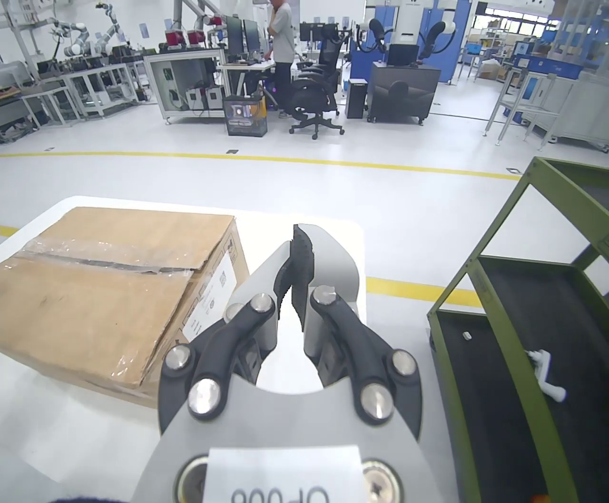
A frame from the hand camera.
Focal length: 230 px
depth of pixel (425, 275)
Maybe 48.4 in.
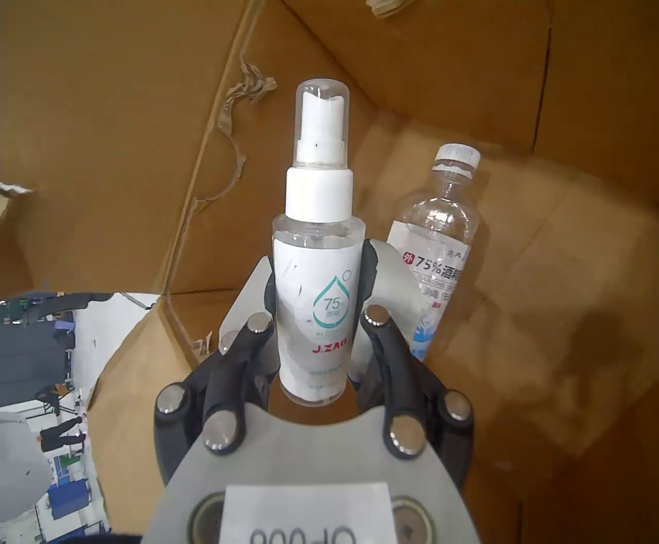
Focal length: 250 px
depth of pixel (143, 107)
Maybe 5.3 in.
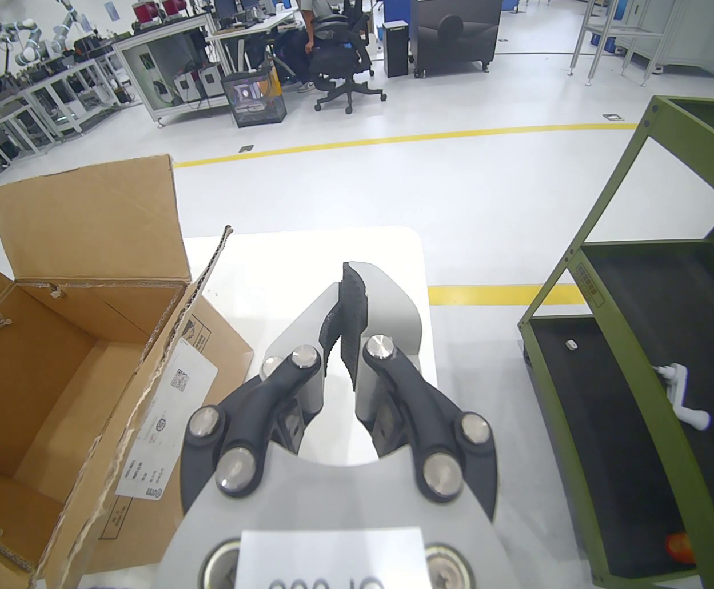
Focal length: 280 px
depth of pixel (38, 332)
Maybe 13.9 in.
